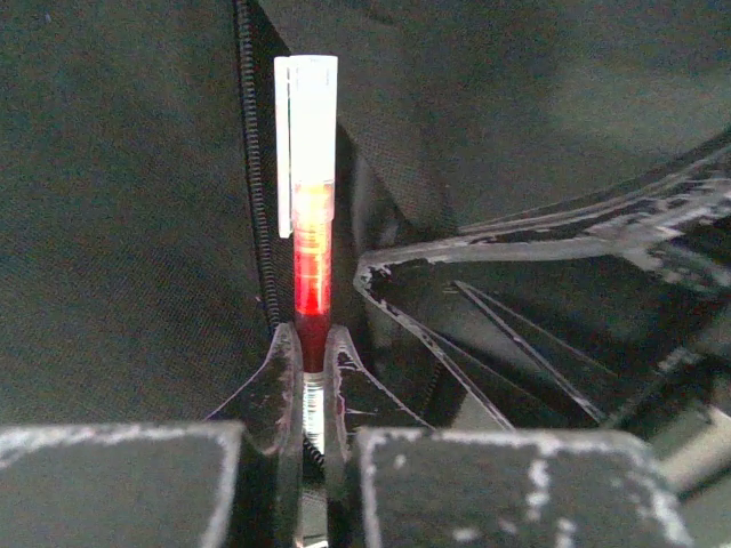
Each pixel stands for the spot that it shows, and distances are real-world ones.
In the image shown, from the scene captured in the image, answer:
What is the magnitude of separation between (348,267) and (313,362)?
0.246ft

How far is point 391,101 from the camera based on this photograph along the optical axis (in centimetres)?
16.6

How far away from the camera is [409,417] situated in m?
0.081

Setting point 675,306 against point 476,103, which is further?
point 476,103

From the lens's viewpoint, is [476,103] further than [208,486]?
Yes

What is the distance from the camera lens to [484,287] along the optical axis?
14.2 centimetres

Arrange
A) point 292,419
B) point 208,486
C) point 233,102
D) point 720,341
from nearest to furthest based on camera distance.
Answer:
1. point 208,486
2. point 292,419
3. point 720,341
4. point 233,102

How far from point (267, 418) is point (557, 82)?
16.5cm

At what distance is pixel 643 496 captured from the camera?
33 mm

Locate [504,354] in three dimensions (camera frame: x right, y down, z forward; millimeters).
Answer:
(39, 23, 144)

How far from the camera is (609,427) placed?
0.391 ft

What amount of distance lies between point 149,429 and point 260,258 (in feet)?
0.481

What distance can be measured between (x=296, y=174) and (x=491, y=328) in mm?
70

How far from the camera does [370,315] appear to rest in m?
0.186

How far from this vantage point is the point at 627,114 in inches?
7.65

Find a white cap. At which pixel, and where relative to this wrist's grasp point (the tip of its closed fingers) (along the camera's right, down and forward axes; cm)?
[311,177], offset (0.1, -4.3, -2.3)

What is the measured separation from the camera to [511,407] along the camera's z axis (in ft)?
0.473

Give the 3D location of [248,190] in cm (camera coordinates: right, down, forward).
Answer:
(-4.1, -2.9, 17.0)
